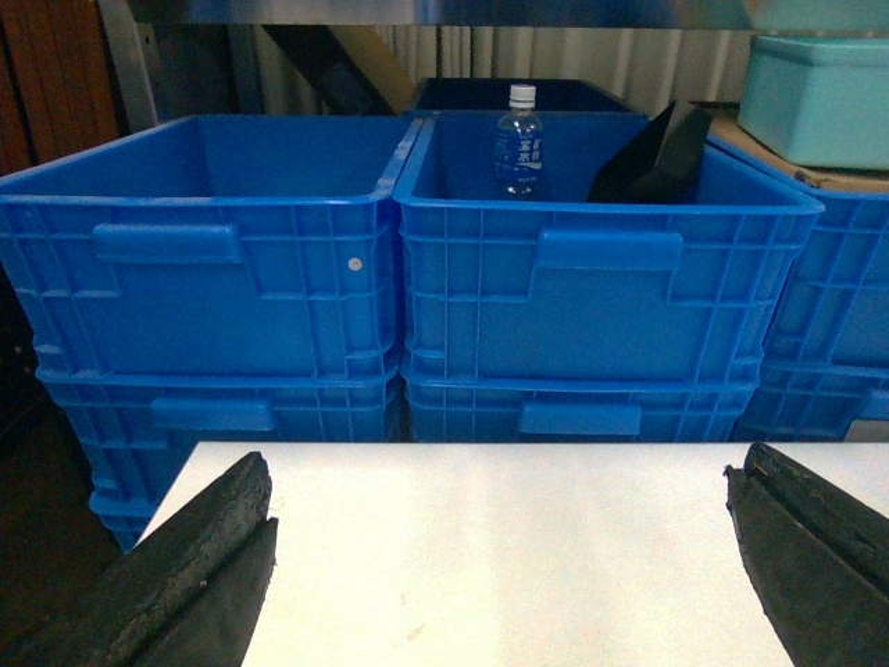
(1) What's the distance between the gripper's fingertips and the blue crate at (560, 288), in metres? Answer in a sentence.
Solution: Right now, the blue crate at (560, 288) is 0.348 m from the gripper tips.
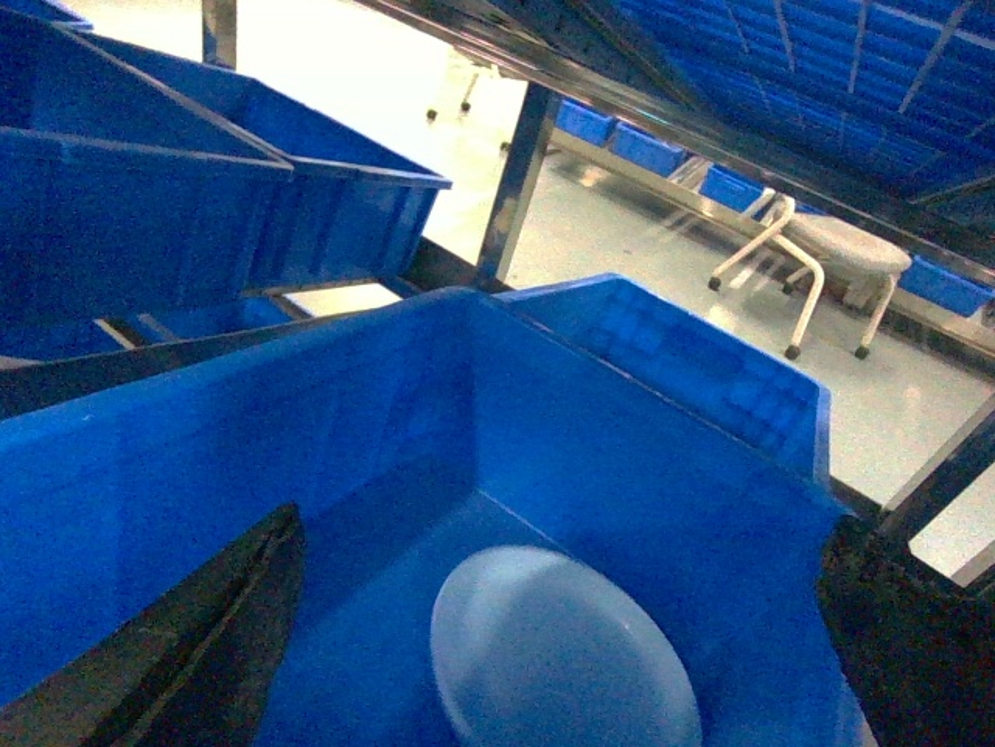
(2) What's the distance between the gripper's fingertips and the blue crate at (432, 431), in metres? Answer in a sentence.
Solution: Right now, the blue crate at (432, 431) is 0.440 m from the gripper tips.
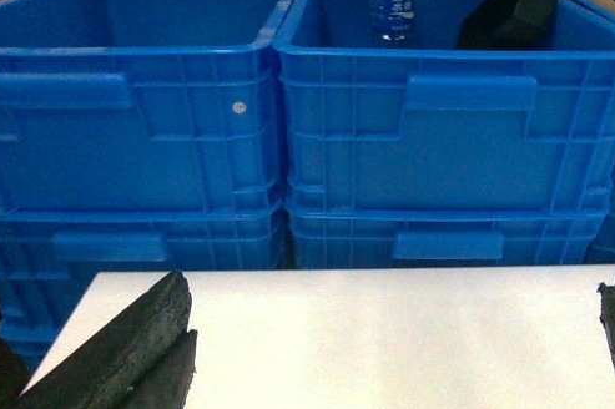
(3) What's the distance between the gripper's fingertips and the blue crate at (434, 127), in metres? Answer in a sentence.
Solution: Right now, the blue crate at (434, 127) is 0.338 m from the gripper tips.
